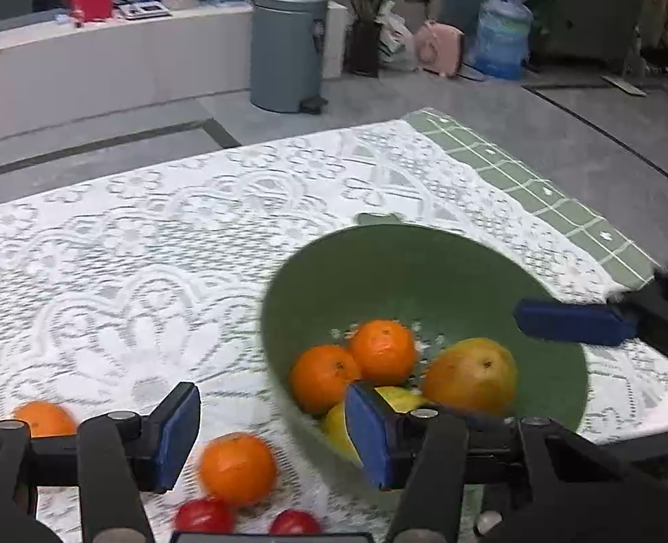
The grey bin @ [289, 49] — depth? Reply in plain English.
Around 153.9 centimetres.
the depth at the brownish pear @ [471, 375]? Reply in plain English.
Depth: 28.7 centimetres.
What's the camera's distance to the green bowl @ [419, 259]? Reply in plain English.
The depth is 36.5 centimetres.
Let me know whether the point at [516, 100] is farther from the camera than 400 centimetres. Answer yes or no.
no
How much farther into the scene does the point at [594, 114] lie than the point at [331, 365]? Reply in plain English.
Estimated 192.8 centimetres.
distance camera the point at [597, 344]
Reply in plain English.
18.3 centimetres or so.
